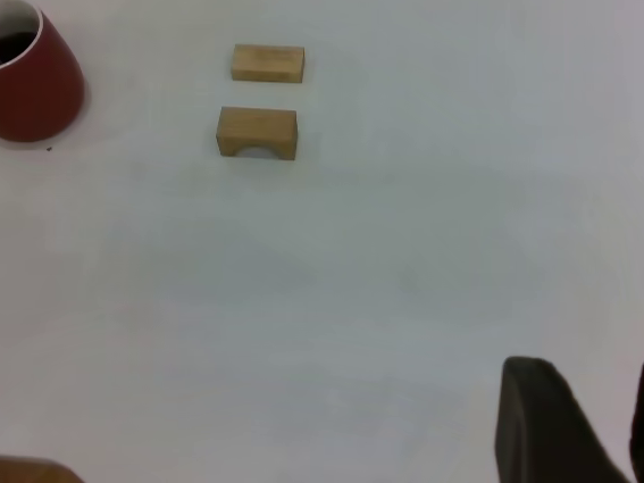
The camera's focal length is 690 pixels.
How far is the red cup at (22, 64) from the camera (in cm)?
54.2
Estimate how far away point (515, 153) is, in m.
0.57
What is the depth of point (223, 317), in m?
0.50
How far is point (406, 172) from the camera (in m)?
0.56
